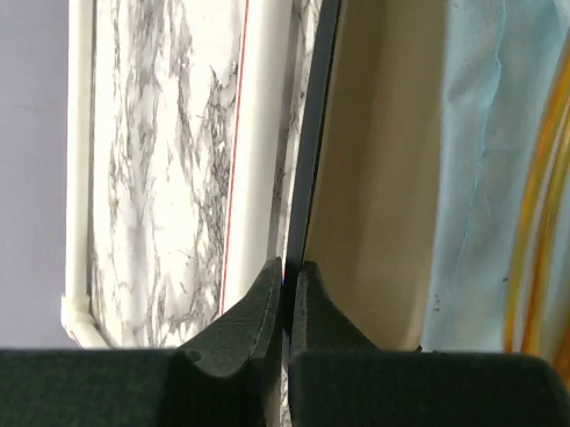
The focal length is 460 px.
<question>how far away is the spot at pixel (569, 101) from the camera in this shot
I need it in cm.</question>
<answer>11.7 cm</answer>
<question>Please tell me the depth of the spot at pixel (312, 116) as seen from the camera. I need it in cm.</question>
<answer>12.8 cm</answer>
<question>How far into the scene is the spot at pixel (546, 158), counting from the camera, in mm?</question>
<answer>124 mm</answer>
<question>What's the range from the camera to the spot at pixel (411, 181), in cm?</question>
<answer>14.7 cm</answer>
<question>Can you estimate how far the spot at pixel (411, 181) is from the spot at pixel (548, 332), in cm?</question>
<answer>6.0 cm</answer>
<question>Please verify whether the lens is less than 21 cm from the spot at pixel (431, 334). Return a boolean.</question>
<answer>True</answer>
